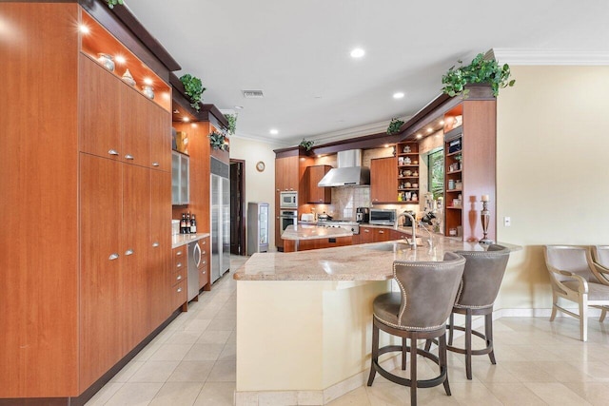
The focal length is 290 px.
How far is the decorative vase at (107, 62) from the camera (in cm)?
217.2
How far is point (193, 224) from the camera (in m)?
4.160
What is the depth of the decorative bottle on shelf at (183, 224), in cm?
407.8
